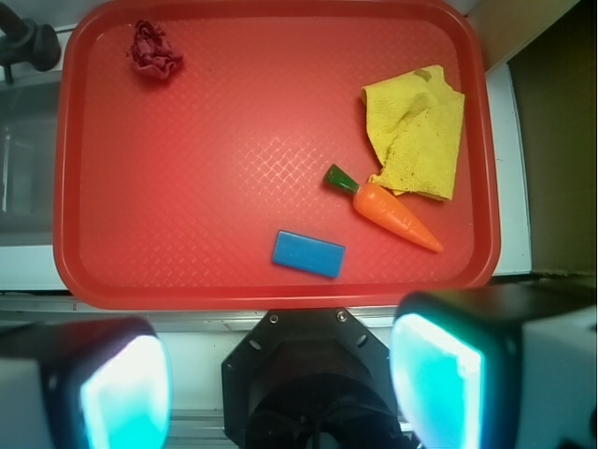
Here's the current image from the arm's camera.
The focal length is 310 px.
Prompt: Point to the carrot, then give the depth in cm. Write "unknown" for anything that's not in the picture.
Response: <391, 213>, 26.6 cm

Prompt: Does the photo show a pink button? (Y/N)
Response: N

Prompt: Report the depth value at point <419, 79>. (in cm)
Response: 26.9 cm

